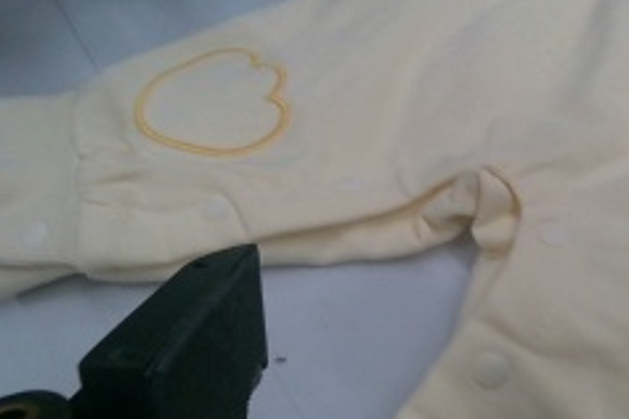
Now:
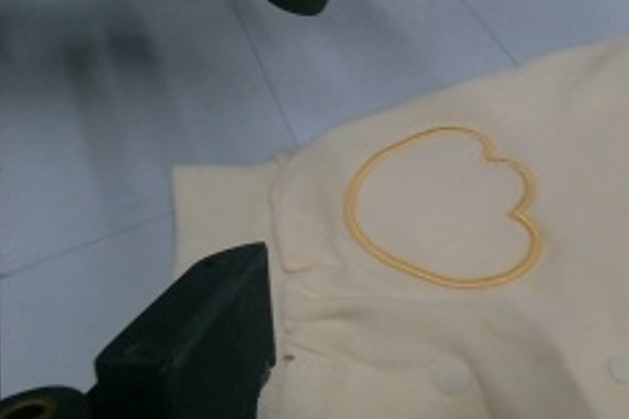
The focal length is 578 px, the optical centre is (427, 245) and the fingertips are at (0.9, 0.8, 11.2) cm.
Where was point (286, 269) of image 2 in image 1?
[80, 155]
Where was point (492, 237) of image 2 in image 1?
[252, 116]
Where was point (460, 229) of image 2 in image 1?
[227, 114]
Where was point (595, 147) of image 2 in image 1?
[338, 45]
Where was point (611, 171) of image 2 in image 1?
[349, 59]
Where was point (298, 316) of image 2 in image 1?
[89, 182]
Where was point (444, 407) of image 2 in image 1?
[209, 229]
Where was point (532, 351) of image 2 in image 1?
[276, 182]
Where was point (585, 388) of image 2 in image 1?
[316, 199]
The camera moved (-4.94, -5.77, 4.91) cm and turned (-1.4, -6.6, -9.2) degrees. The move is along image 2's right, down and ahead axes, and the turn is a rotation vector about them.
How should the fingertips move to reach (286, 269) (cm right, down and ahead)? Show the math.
Match in image 1: (80, 155)
Lens distortion: small
Corrected for the turn = (80, 155) rotated by (1.4, 6.6, 9.2) degrees = (182, 100)
Disparity in y = 100 - 269 = -169 px
Pixels from centre = 100 - 245 = -145 px
Depth = (focal length * move down - pixels from centre * move ahead) / disparity = (578 * (-5.77) - (-145) * 4.91) / (-169) = (-3335.06 - (-711.95)) / (-169) = -2623.11 / (-169) = 15.5 cm
Right of the camera = (x - centre x) * depth / focal length = (286 - 427) * 15.5 / 578 = -3.8 cm
Down from the camera = (y - centre y) * depth / focal length = (269 - 245) * 15.5 / 578 = 0.6 cm
From the fingertips = (right, down, depth) - fingertips = (-3.8, 0.6, 15.5) - (0.9, 0.8, 11.2) = (-4.7, -0.2, 4.3) cm
Would the fingertips close on that exact spot? no
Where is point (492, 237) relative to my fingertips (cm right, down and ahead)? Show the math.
Match in image 1: (252, 116)
Lens distortion: small
Corrected for the turn = (252, 116) rotated by (1.4, 6.6, 9.2) degrees = (345, 84)
Disparity in y = 84 - 237 = -153 px
Pixels from centre = 84 - 245 = -161 px
Depth = (focal length * move down - pixels from centre * move ahead) / disparity = (578 * (-5.77) - (-161) * 4.91) / (-153) = (-3335.06 - (-790.51)) / (-153) = -2544.55 / (-153) = 16.6 cm
Right of the camera = (x - centre x) * depth / focal length = (492 - 427) * 16.6 / 578 = 1.9 cm
Down from the camera = (y - centre y) * depth / focal length = (237 - 245) * 16.6 / 578 = -0.2 cm
From the fingertips = (right, down, depth) - fingertips = (1.9, -0.2, 16.6) - (0.9, 0.8, 11.2) = (1.0, -1.0, 5.4) cm
Would the fingertips close on that exact spot? no
